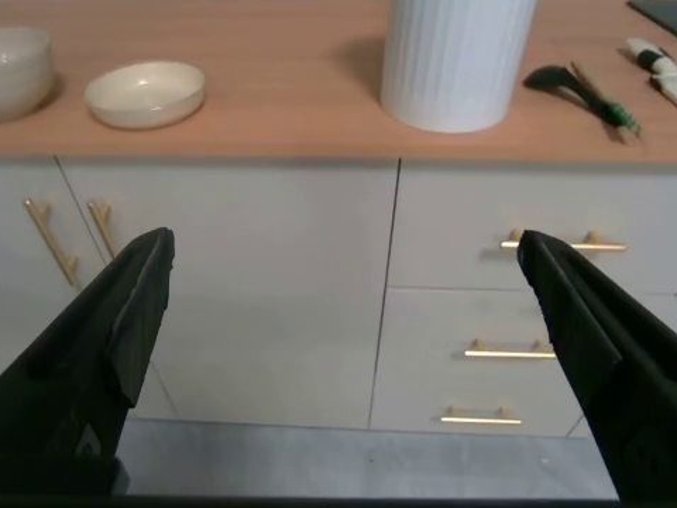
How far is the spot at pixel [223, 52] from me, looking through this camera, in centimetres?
It's about 63.9 cm away.
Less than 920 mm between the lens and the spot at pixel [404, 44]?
yes
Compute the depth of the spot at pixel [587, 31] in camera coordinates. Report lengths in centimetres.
67.1 cm or so.
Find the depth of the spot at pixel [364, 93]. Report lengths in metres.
0.535 m.
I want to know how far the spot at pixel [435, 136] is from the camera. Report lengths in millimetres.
Roughly 457 mm from the viewpoint.
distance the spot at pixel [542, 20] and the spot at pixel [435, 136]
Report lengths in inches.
15.7 in or so.
